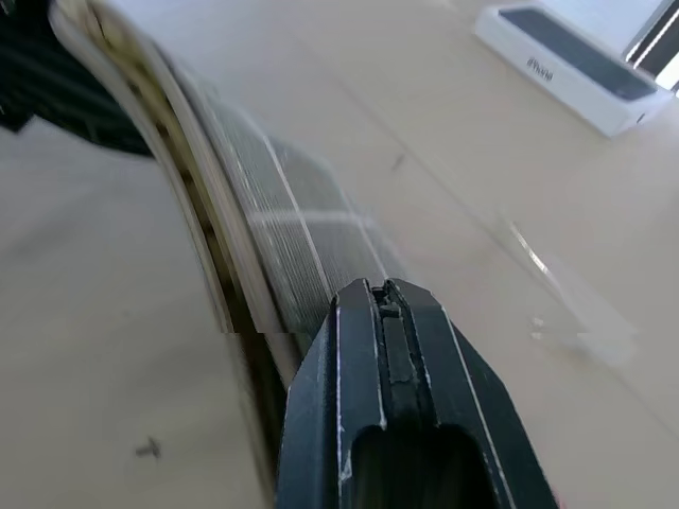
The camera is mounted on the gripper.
> Of the two, pixel (562, 129) and pixel (18, 68), which one is farther back?
(A) pixel (562, 129)
(B) pixel (18, 68)
A
> In terms of distance from the camera, by what margin does pixel (340, 56) exceed pixel (466, 361)?
(A) 27.2 cm
(B) 17.5 cm
A
> Range to pixel (549, 357)?
(A) 20.6 cm
(B) 13.7 cm
A
> Looking at this photo, what's the depth of pixel (427, 205)?
(A) 12.1 cm
(B) 25.4 cm
(C) 17.5 cm
B
> please estimate depth for pixel (205, 150)
(A) 9.9 cm
(B) 5.8 cm
A
